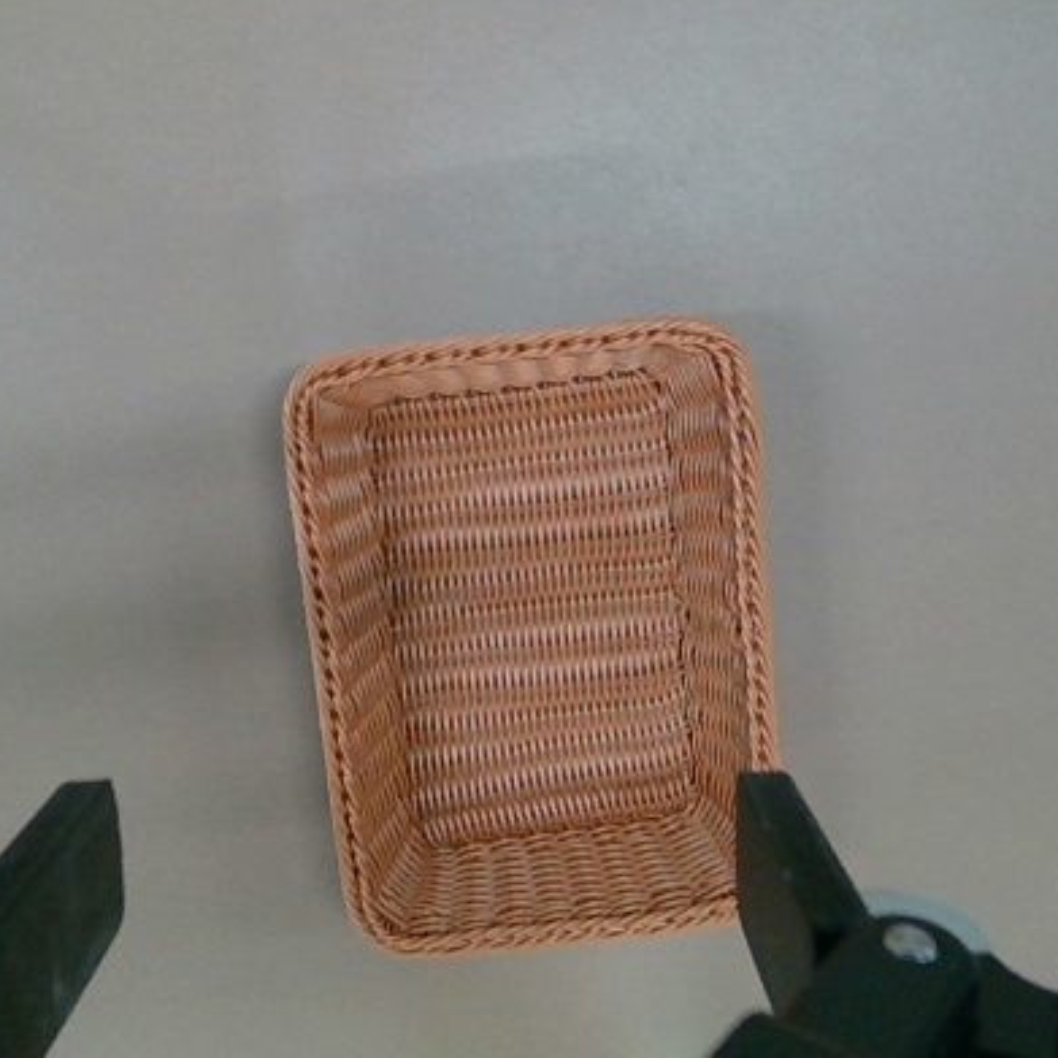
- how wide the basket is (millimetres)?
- Approximately 240 millimeters.
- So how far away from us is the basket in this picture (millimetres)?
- Approximately 604 millimeters.
